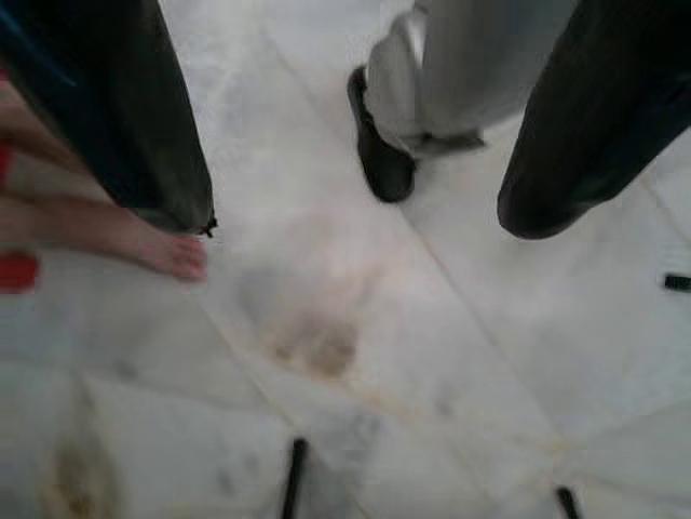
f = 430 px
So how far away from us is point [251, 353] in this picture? It's about 63.0 centimetres away.
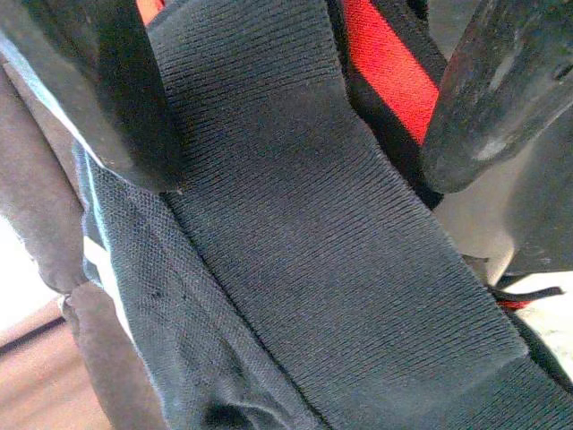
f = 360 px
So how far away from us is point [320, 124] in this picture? It's about 9.8 centimetres away.
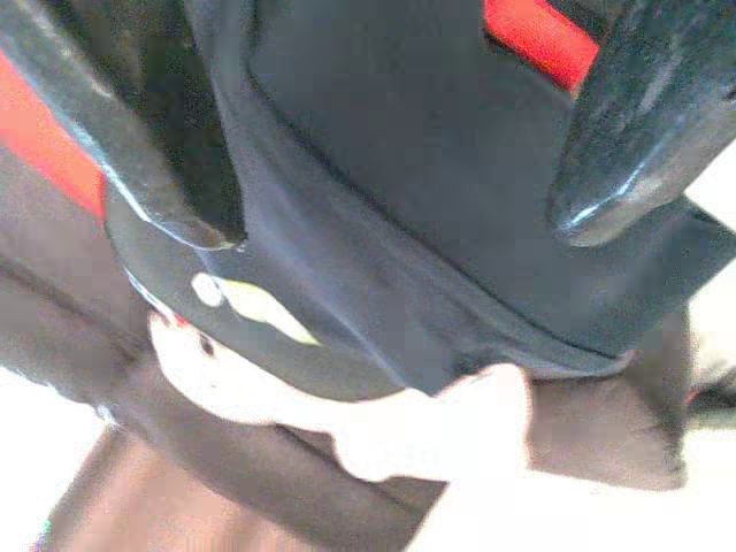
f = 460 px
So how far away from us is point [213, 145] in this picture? It's about 8.0 centimetres away.
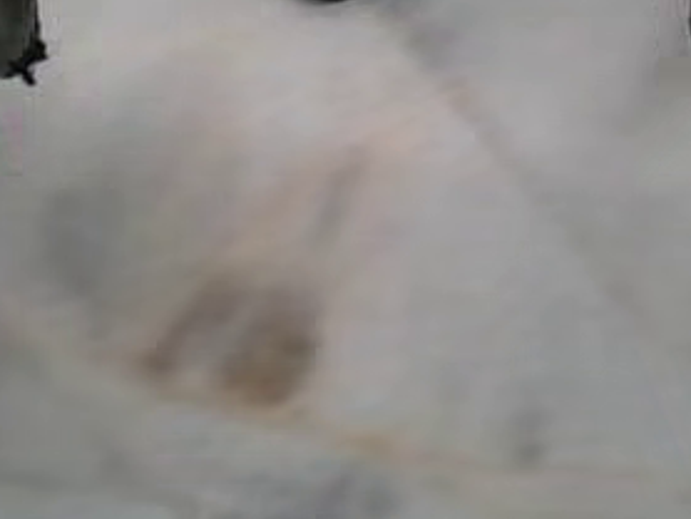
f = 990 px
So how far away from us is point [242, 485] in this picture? It's about 68.5 centimetres away.
